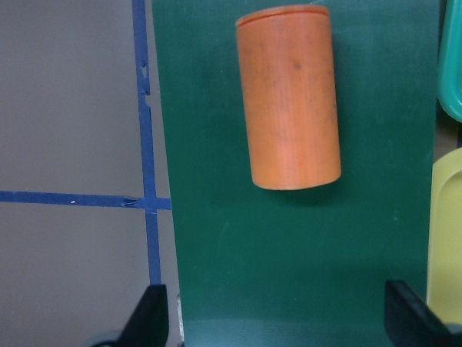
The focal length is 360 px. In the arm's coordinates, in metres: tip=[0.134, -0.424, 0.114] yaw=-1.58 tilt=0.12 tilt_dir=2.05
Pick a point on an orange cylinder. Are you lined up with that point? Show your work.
Orange cylinder: at (284, 42)
Where the gripper would land: (278, 248)
Error right in the picture ≈ 0.004 m
Error up in the picture ≈ 0.109 m
Picture right, in the arm's axes = (cos(yaw), sin(yaw)) = (cos(-1.58), sin(-1.58)) = (-0.009, -1.000)
Picture up, in the arm's axes = (-sin(yaw), cos(yaw)) = (1.000, -0.009)
Move = error right × picture right + error up × picture up = 0.004 × (-0.009, -1.000) + 0.109 × (1.000, -0.009) = (0.109, -0.005) m
Target = tip + move = (0.134, -0.424) + (0.109, -0.005) = (0.243, -0.429) m
Length of the move = √(0.109² + (-0.005)²) = 0.109 m
Lined up (within 0.02 m)? 0.109 ≥ 0.02, so no
